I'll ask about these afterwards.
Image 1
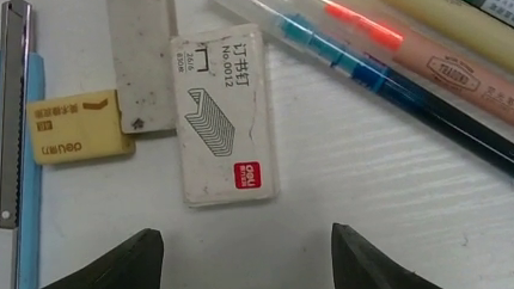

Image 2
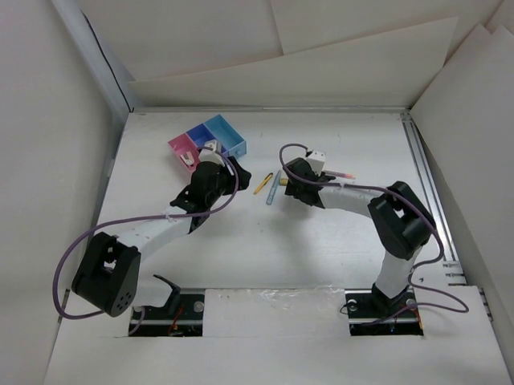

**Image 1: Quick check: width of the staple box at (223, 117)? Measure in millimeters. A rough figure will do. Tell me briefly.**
Close to 30 mm.

